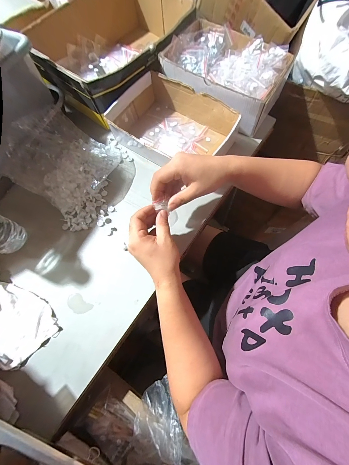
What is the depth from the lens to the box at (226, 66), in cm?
45.6
